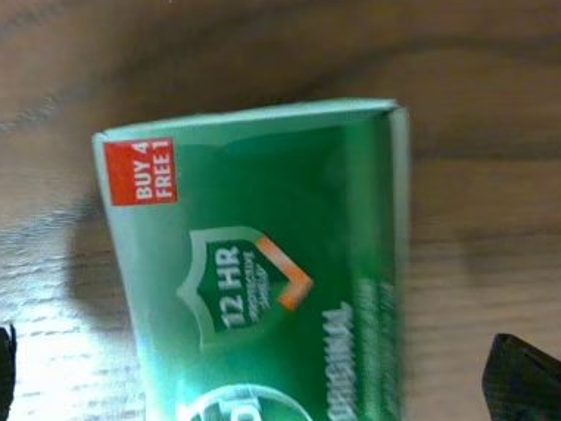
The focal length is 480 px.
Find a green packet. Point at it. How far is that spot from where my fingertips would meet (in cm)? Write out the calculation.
Where the fingertips would meet: pixel (246, 370), depth: about 9.5 cm
Green packet: pixel (256, 196), depth: about 8.0 cm
Forward = object depth - fingertip depth = 8.0 - 9.5 = -1.5 cm
Right of the fingertips: about 0.2 cm
Down from the fingertips: about -3.5 cm
Distance = sqrt(forward^2 + right^2 + down^2) = sqrt((-1.5)^2 + 0.2^2 + (-3.5)^2) = 3.8 cm
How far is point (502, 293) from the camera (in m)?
0.115
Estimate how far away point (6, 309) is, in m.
0.115
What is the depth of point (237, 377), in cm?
8.4
